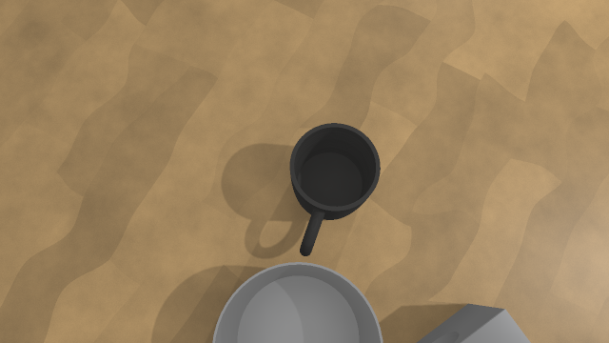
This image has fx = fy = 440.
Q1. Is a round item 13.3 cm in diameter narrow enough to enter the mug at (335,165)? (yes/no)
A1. No

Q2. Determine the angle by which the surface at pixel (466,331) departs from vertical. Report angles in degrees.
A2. 1 deg

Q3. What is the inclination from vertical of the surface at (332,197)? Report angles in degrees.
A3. 90 deg

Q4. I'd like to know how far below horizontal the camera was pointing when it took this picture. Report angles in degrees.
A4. 76 deg

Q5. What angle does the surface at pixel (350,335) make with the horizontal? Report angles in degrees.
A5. 0 deg

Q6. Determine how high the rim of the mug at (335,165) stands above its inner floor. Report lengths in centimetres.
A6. 6.7 cm

